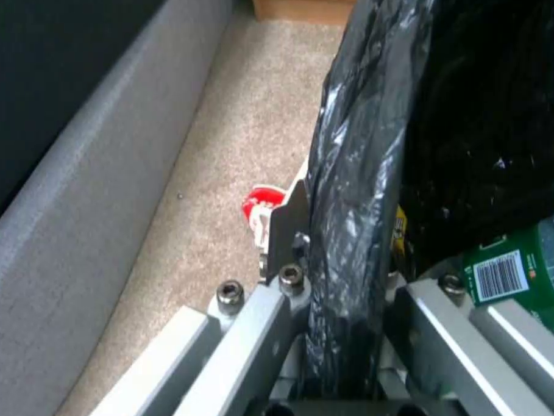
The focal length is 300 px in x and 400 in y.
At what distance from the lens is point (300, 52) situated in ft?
2.134

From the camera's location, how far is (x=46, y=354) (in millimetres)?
361

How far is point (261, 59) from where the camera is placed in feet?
2.198

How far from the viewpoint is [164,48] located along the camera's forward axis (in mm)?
502

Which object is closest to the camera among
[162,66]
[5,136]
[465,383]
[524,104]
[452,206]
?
[465,383]

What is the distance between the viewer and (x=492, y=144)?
0.188m

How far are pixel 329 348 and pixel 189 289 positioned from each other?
38.7 cm

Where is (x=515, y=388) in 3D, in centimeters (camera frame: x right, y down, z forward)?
(5.4, 3.1, 6.7)

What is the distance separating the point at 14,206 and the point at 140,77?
0.212 meters

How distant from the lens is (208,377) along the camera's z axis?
0.237 ft

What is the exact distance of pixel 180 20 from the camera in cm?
53.7

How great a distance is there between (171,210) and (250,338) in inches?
18.75

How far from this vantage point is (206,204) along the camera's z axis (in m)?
0.514

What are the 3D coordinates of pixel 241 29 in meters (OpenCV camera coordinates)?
(-0.092, -0.341, 0.755)

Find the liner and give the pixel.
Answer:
[351,166]

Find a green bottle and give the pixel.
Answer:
(522, 276)

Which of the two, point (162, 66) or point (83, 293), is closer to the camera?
point (83, 293)

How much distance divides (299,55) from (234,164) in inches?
9.85

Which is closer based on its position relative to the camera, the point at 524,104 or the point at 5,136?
the point at 524,104
